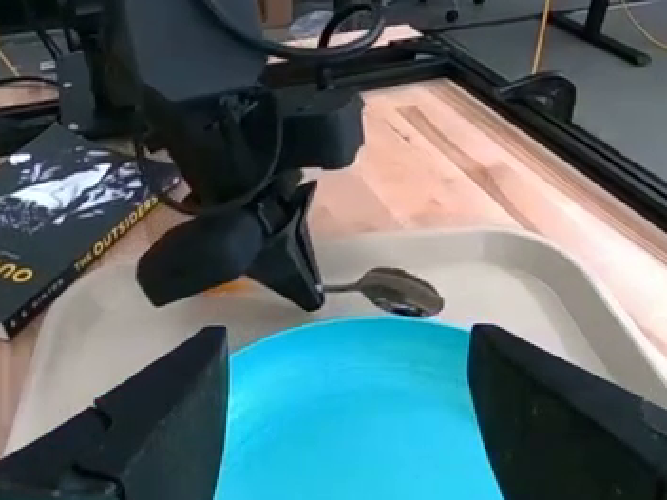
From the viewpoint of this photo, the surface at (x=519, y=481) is three inches away.
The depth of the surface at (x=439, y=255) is eighteen inches.
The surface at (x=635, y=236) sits nineteen inches from the camera.
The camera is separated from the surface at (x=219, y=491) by twelve inches.
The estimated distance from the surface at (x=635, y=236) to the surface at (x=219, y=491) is fourteen inches.
